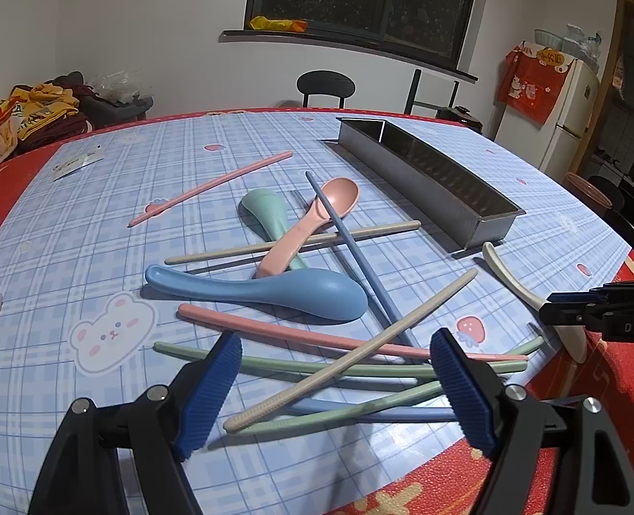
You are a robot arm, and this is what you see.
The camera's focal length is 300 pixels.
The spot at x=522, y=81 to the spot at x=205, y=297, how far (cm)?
220.8 cm

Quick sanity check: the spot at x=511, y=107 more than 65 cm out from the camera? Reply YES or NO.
YES

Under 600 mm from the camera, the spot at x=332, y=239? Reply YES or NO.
YES

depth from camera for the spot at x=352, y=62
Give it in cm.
121.9 cm

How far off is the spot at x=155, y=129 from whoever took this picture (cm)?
42.8 cm

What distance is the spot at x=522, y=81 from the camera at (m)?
1.348 m

